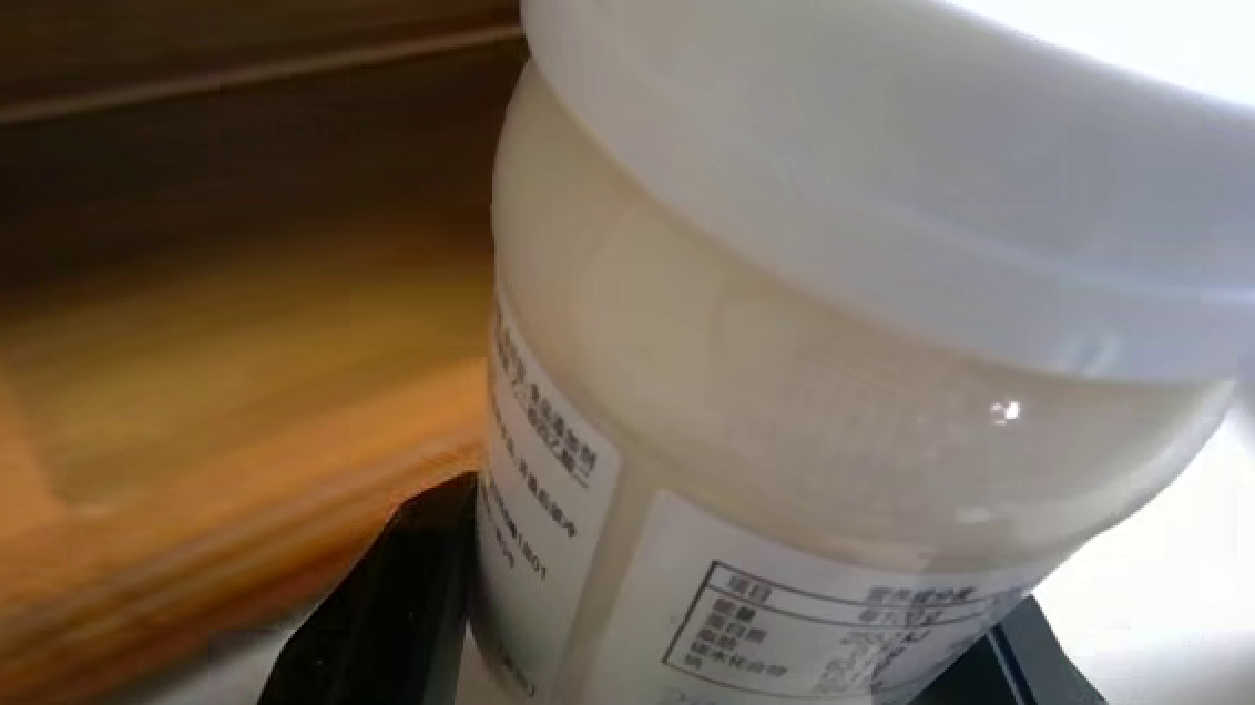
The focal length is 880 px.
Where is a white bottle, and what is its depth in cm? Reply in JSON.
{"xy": [759, 309], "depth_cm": 5.1}
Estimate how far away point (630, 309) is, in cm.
5.4
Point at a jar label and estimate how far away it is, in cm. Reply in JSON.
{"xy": [754, 657], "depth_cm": 6.5}
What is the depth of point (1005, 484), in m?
0.054
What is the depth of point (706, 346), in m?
0.052
